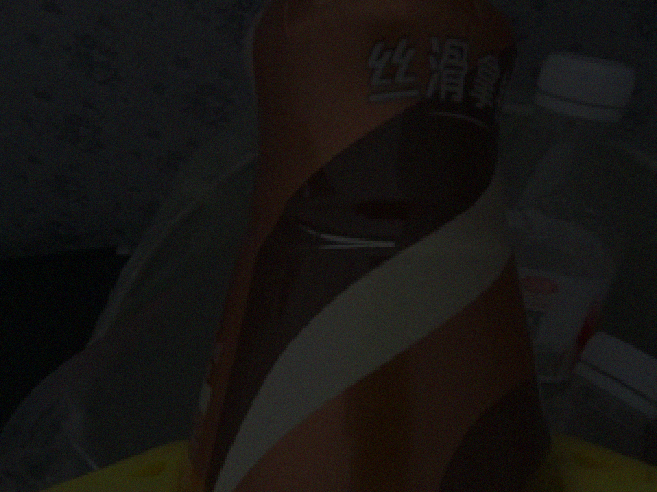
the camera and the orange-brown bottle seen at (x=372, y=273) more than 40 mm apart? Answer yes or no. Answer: Yes
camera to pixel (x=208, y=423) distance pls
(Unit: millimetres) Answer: Around 71 mm
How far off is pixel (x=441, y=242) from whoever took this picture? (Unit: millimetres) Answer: Around 67 mm
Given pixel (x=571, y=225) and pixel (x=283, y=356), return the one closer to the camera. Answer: Pixel (x=283, y=356)
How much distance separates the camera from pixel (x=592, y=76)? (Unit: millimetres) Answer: Around 184 mm
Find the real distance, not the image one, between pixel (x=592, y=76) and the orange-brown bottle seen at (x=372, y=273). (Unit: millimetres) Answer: Around 158 mm
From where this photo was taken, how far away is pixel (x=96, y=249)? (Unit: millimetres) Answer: Around 539 mm
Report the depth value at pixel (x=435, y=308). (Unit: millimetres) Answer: Around 65 mm
